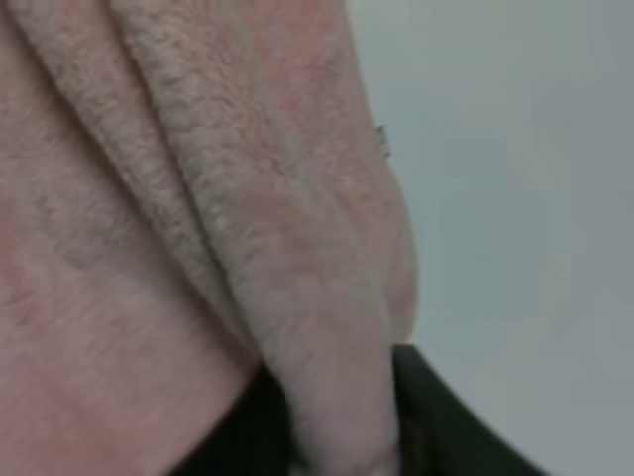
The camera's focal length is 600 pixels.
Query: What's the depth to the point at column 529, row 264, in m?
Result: 0.238 m
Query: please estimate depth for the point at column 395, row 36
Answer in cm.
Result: 21.6 cm
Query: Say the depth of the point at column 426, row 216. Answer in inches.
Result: 8.6 in
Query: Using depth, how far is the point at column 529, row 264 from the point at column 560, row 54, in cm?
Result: 8.4 cm
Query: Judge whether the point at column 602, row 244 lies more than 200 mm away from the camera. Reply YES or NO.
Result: YES
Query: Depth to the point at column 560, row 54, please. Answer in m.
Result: 0.242 m
